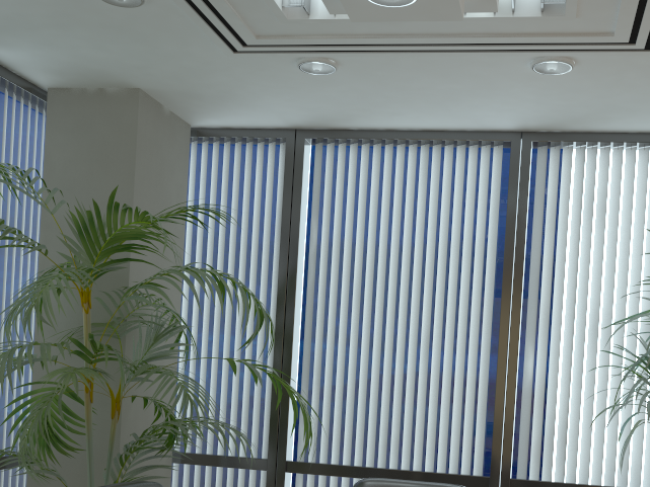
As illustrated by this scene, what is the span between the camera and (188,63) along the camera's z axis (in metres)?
5.14

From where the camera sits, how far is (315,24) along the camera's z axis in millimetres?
4445

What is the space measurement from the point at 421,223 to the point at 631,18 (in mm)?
2333

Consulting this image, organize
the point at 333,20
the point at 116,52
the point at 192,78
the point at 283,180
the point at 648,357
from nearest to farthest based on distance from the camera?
the point at 333,20, the point at 648,357, the point at 116,52, the point at 192,78, the point at 283,180

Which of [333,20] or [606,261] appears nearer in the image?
[333,20]

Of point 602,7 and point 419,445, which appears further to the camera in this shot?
point 419,445

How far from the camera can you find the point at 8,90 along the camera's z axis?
5704 millimetres

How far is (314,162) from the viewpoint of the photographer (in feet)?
20.9

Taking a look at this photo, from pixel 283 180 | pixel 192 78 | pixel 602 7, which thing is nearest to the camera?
pixel 602 7

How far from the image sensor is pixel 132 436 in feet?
18.1

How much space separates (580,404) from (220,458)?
247cm

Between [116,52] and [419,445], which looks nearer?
[116,52]

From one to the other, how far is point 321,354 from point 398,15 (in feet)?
9.44

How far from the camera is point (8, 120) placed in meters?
5.76

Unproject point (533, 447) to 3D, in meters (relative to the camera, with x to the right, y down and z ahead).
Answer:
(1.37, 1.33, 5.70)

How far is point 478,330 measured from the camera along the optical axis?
5874 millimetres

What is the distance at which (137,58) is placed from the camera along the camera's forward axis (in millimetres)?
5127

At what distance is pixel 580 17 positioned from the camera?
161 inches

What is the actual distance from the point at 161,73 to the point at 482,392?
9.14ft

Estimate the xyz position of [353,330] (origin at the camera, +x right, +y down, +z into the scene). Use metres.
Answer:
(0.19, 0.59, 6.11)

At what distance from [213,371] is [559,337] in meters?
2.40

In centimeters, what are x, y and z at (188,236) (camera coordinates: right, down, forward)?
(-97, -4, 649)

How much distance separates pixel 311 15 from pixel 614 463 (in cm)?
332
